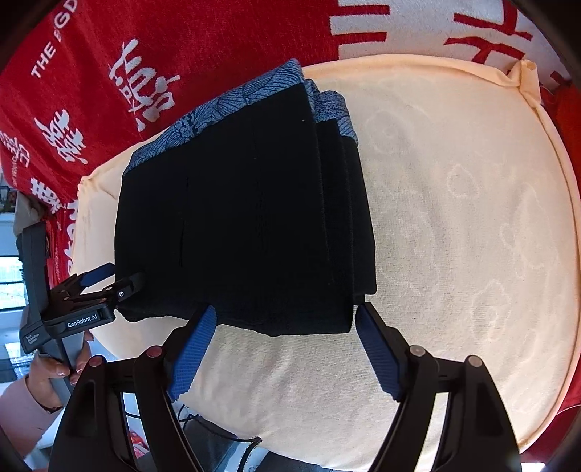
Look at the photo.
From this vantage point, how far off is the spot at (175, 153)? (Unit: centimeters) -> 17.4 centimeters
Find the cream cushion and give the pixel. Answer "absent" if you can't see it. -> (454, 218)
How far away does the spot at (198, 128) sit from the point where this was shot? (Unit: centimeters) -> 16.3 centimeters
